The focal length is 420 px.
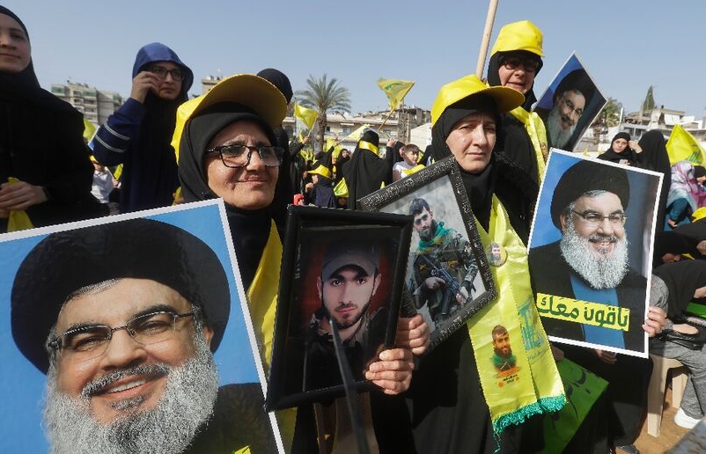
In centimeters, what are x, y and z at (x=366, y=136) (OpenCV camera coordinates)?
(26, -169, 793)

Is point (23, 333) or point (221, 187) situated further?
point (221, 187)

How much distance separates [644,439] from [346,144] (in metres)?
33.8

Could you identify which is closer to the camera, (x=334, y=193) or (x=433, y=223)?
(x=433, y=223)

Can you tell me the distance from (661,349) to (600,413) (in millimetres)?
1432

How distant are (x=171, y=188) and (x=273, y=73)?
1552 millimetres

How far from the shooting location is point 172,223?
1.00 meters

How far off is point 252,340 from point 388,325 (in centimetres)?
36

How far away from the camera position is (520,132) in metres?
2.60

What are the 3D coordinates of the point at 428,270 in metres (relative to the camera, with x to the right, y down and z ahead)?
(0.27, 0.16, 1.51)

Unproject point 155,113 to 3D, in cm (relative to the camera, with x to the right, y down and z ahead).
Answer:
(-120, -69, 258)

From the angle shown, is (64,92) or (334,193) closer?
(334,193)

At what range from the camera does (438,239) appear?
60.8 inches

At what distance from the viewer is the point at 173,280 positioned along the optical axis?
99 cm

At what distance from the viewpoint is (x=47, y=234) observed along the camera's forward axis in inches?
35.0

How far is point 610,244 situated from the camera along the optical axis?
1.98 meters

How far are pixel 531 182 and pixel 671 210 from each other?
19.6 ft

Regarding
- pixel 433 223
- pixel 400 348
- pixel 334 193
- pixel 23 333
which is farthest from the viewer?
pixel 334 193

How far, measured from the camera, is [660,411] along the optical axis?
358 cm

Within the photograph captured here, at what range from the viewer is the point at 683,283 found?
3.68 m

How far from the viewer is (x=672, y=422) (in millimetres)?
3804

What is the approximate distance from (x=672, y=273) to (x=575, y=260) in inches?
100

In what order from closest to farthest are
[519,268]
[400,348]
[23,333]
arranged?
[23,333] < [400,348] < [519,268]
